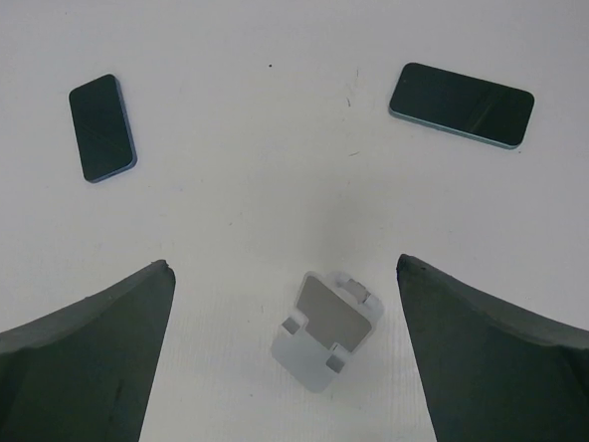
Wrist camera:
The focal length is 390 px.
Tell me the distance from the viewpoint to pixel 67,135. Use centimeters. 50.6
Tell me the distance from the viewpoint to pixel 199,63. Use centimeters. 50.7
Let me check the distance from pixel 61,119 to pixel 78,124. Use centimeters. 3.6
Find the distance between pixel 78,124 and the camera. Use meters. 0.501
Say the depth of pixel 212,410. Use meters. 0.381
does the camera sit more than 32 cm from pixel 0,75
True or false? true
